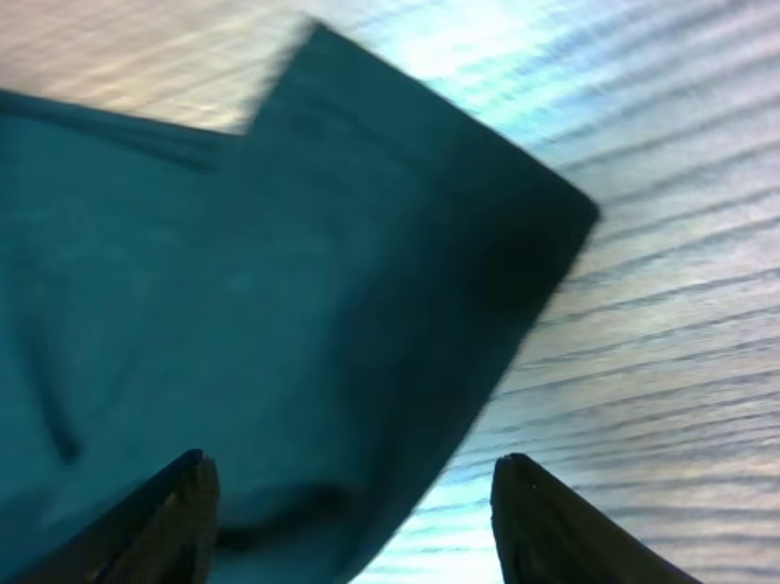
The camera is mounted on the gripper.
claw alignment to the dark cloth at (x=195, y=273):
Left by 0.05 m and up by 0.00 m
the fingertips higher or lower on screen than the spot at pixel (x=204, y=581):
Higher
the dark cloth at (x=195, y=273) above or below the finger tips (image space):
Above
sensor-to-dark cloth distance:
0.17 m
